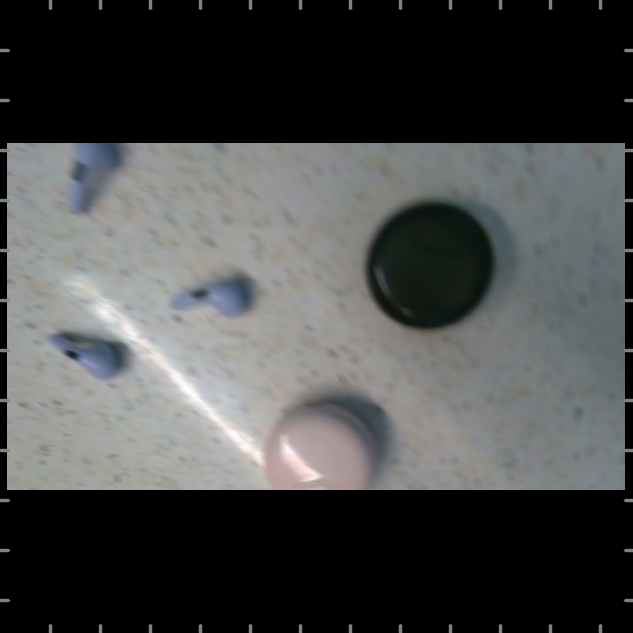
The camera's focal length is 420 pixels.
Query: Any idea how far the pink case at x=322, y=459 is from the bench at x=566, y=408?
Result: 10.8 cm.
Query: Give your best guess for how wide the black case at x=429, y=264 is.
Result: 4.7 cm.
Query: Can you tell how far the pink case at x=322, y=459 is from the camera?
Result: 17.4 cm.
